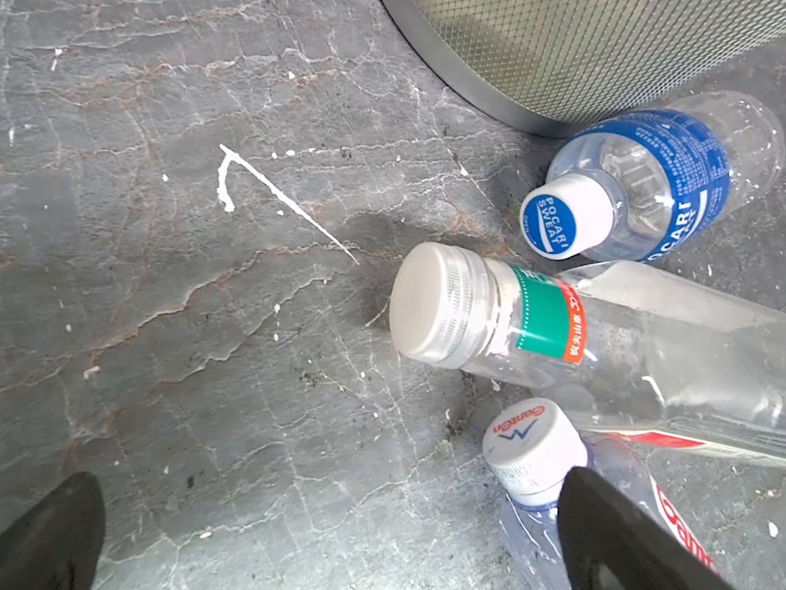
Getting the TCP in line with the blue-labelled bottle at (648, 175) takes thirteen centimetres right and two centimetres up.
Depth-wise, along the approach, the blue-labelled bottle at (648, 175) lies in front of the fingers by twelve centimetres.
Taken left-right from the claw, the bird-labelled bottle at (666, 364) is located twelve centimetres right.
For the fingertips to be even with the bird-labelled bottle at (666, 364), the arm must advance seven centimetres.
